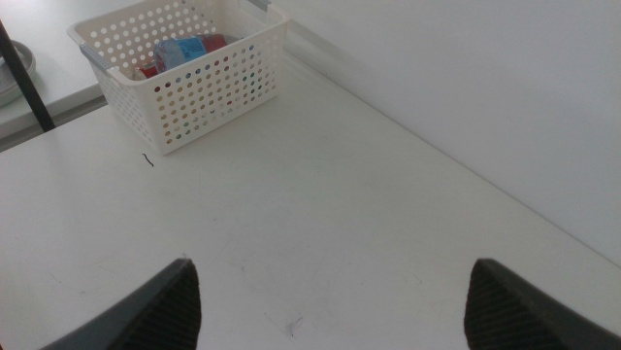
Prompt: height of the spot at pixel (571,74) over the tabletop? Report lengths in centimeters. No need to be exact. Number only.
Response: 20

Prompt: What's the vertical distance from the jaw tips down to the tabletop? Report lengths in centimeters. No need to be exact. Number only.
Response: 37

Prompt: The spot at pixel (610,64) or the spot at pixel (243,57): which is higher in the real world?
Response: spot at pixel (610,64)

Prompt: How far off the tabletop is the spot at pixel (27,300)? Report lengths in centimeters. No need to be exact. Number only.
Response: 0

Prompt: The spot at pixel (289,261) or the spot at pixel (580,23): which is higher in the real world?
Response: spot at pixel (580,23)

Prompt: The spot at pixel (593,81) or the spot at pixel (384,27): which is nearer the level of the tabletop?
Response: spot at pixel (384,27)

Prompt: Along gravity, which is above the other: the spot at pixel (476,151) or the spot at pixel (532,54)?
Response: spot at pixel (532,54)

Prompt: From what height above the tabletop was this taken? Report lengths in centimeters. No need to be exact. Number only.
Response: 48

